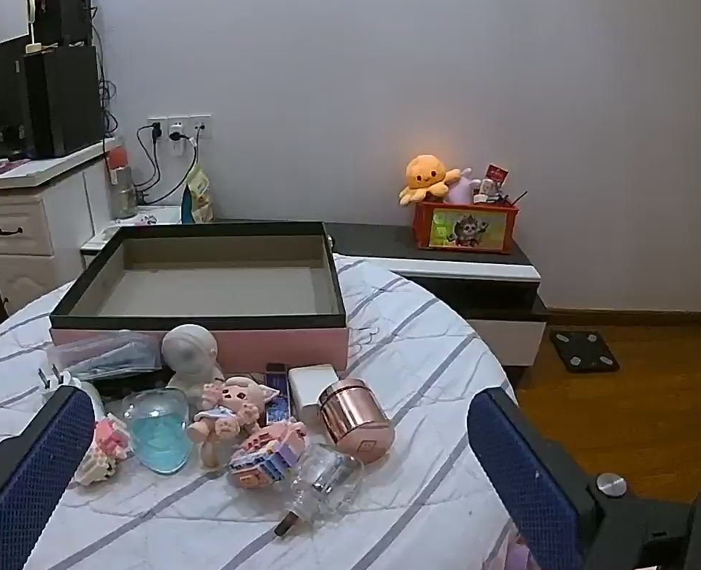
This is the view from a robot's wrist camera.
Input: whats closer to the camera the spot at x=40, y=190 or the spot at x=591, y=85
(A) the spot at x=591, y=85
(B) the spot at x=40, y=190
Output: B
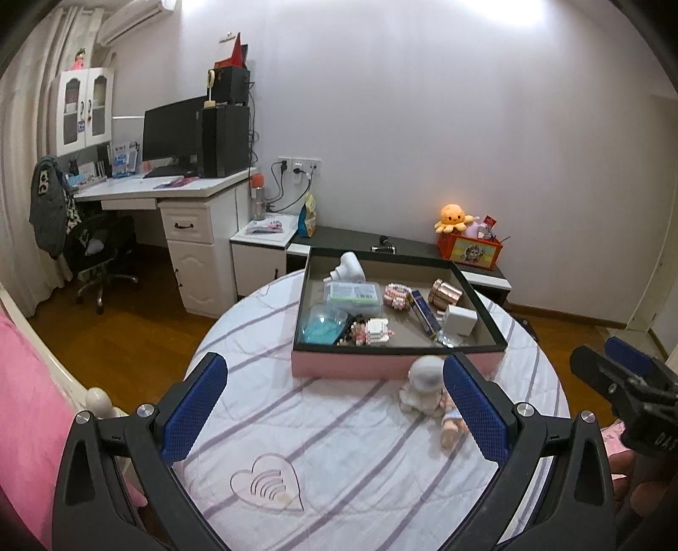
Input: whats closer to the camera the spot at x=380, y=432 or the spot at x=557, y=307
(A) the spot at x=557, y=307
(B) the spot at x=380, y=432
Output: B
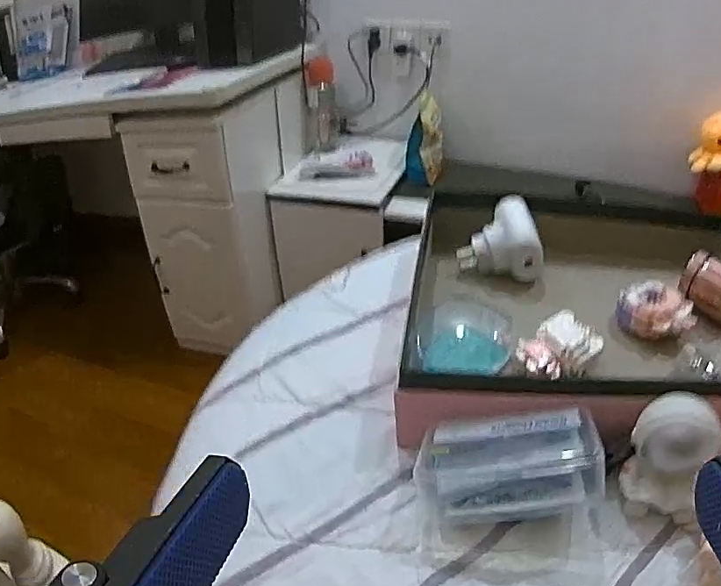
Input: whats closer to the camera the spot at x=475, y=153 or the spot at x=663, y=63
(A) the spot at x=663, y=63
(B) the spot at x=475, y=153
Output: A
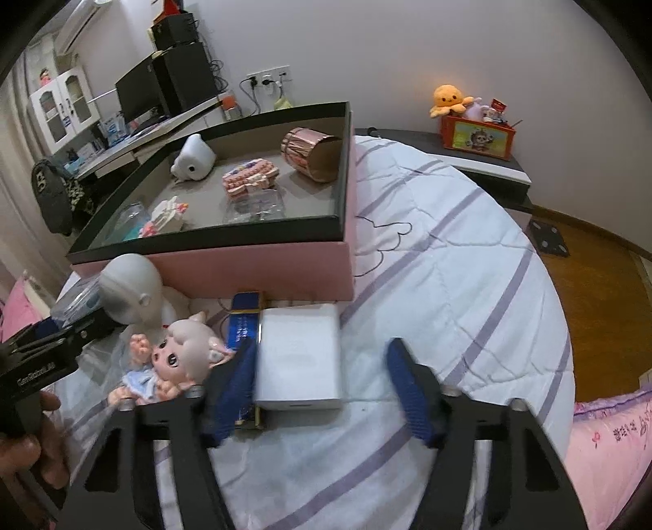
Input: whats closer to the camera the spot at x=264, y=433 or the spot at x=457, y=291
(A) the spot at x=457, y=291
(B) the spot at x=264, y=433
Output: B
